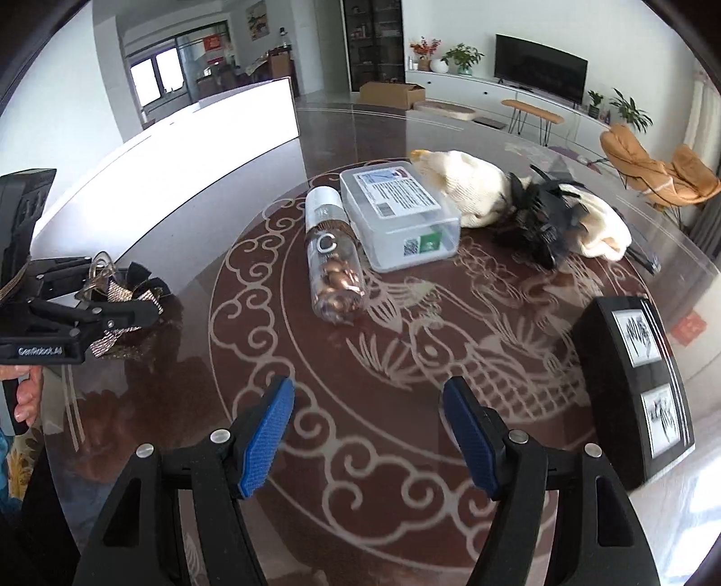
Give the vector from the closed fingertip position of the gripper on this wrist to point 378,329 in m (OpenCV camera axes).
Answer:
(0.006, -0.026, 0.016)

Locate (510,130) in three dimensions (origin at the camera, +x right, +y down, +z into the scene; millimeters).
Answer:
(1264, -1552, 1795)

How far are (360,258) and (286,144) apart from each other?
0.937 ft

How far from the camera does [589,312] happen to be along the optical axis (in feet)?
0.371

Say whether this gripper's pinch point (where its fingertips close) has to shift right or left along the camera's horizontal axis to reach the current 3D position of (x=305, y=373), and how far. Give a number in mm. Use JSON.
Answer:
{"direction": "left", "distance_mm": 31}

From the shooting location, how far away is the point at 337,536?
0.086 meters

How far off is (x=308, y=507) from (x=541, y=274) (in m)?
0.193

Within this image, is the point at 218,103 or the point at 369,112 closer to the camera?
the point at 218,103

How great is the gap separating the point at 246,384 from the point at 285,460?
4.5 centimetres

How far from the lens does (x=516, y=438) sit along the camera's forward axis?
0.070 meters

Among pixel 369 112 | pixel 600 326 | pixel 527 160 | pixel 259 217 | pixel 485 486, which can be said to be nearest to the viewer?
pixel 485 486

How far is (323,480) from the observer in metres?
0.102

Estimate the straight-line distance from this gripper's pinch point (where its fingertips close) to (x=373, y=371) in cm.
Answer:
0.8

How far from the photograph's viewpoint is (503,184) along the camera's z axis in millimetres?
163

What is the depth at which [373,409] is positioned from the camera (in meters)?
0.120

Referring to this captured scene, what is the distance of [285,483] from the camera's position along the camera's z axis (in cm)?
10.1

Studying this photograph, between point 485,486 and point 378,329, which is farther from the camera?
point 378,329

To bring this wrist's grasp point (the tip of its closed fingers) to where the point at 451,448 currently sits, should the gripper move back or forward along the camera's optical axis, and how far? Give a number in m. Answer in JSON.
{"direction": "back", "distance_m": 0.023}

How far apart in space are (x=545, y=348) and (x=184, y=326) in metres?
0.222

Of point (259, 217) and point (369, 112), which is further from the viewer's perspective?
point (369, 112)

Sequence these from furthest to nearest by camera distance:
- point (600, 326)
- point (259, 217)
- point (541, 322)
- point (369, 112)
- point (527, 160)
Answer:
point (369, 112) > point (527, 160) > point (259, 217) > point (541, 322) > point (600, 326)

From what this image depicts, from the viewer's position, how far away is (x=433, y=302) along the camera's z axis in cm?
15.3

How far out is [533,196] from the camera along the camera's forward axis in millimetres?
154

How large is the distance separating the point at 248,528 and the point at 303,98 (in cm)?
447.0

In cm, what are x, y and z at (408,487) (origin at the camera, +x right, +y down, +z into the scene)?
(1.8, 7.4, 9.8)

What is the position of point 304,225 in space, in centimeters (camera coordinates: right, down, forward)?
(-4.7, -6.5, 20.6)

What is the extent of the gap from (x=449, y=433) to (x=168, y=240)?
289 millimetres
